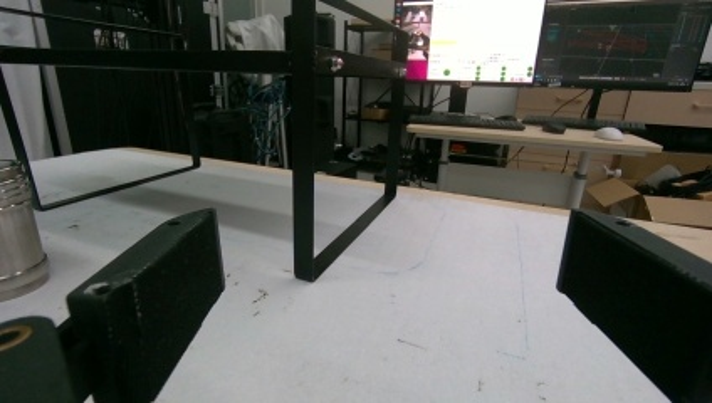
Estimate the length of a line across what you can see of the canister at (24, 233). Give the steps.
True size ~ 7.6 cm
Edge pixels: (24, 170), (24, 291)
Size in pixels = 291 - 170 = 121 px
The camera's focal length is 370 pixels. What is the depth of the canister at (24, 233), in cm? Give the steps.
Distance from the camera = focal length * true size / size in pixels = 370 * 7.6 / 121 = 23.2 cm
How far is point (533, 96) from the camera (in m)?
2.242
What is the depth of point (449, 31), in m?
1.526
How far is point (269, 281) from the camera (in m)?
0.251
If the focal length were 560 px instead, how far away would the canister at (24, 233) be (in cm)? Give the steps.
Distance from the camera = focal length * true size / size in pixels = 560 * 7.6 / 121 = 35.2 cm
